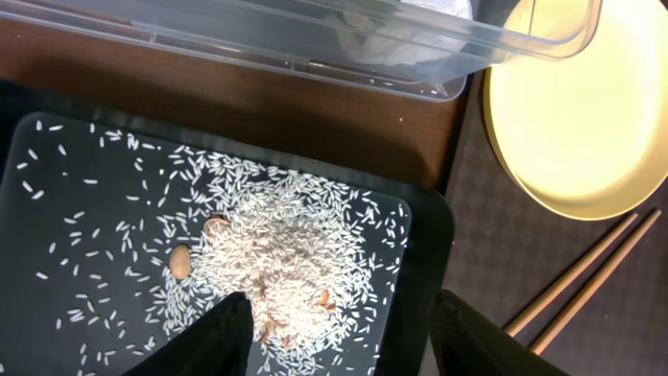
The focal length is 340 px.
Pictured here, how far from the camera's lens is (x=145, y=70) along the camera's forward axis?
198 mm

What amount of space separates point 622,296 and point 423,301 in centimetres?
20.0

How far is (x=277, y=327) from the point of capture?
222mm

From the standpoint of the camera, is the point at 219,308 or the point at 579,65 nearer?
the point at 219,308

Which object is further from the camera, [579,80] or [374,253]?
[579,80]

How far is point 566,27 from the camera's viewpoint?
146mm

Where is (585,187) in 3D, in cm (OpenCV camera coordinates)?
(20.0, -0.1, 27.1)

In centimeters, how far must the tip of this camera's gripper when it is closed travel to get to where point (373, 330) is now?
16.4

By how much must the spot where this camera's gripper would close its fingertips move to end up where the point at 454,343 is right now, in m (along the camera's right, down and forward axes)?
(0.029, 0.003, -0.015)

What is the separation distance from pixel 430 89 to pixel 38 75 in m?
0.238

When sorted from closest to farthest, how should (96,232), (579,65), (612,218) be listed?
(96,232)
(579,65)
(612,218)

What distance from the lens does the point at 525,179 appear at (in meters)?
0.257

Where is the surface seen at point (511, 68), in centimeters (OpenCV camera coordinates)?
(12.8, -8.8, 24.7)

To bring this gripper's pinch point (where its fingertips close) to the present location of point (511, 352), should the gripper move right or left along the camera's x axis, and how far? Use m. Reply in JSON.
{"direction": "right", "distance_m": 0.033}

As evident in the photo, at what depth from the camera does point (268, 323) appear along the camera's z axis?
22.0 cm

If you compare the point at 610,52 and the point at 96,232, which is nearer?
the point at 96,232

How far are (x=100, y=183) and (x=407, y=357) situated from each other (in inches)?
8.86

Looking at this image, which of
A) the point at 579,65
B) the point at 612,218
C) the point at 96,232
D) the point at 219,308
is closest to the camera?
the point at 219,308

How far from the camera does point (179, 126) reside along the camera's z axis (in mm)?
195

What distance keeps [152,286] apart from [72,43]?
0.484 feet

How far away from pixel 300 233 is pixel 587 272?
24.5 cm

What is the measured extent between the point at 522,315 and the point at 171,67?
30.9cm

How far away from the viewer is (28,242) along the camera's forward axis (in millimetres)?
191

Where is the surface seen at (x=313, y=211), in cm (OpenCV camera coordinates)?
(-1.5, 1.5, 22.5)

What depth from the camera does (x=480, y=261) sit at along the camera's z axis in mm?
258

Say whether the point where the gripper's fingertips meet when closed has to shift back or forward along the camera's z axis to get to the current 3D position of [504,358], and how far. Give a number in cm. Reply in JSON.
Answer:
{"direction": "back", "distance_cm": 3.6}

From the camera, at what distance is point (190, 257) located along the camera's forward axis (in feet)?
0.687
